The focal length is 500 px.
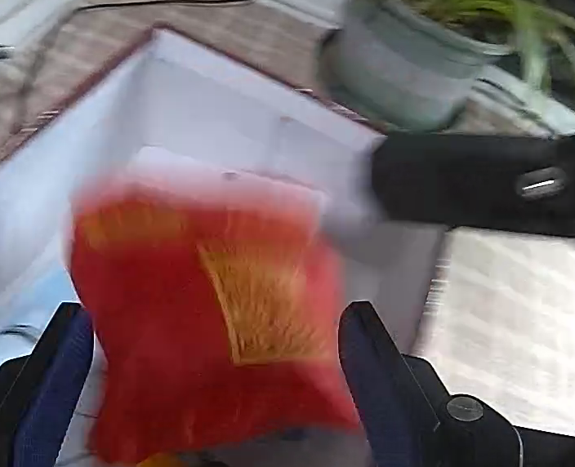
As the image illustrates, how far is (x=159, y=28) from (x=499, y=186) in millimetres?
227

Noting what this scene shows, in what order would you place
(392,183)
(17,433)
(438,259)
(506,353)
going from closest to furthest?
(17,433) < (392,183) < (438,259) < (506,353)

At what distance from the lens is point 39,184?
215 mm

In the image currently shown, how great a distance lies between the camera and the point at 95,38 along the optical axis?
38.1 centimetres

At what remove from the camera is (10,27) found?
348mm

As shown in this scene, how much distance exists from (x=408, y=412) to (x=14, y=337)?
0.176 meters

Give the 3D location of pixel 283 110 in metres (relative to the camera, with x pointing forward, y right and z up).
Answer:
(0.265, -0.002, 0.066)

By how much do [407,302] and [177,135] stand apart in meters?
0.174

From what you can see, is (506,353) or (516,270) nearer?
(506,353)

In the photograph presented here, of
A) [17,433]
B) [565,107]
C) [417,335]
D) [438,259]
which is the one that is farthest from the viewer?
[565,107]

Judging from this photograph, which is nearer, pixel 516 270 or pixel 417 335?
pixel 417 335

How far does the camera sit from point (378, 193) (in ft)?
0.327

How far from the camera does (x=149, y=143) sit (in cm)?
32.0

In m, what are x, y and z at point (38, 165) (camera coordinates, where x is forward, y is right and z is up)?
(0.206, -0.112, 0.030)

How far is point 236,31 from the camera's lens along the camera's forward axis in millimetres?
446

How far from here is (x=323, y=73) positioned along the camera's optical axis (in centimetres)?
42.6

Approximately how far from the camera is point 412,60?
1.170 ft

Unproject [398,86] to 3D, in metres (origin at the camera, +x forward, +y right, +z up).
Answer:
(0.380, 0.090, 0.114)

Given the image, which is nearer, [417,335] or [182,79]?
[417,335]

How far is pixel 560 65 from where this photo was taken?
48.3 cm

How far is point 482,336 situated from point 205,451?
0.221m

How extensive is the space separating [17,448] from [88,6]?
0.442 metres

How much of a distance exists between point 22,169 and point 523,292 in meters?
0.351
